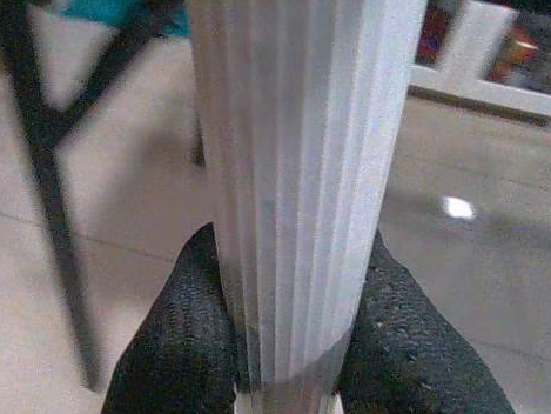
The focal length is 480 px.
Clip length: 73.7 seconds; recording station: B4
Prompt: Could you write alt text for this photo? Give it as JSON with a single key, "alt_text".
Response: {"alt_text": "A long white ribbed object held upright between two dark textured gripper fingers, above a pale tiled floor."}

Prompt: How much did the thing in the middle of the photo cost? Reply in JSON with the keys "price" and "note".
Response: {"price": null, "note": "The photo doesn't show what it cost, so I can't tell."}

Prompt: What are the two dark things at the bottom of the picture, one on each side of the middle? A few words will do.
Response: Dark, textured gripper fingers

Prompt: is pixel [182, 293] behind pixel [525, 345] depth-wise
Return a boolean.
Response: false

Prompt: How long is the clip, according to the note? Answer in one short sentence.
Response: The clip is 73.7 seconds long.

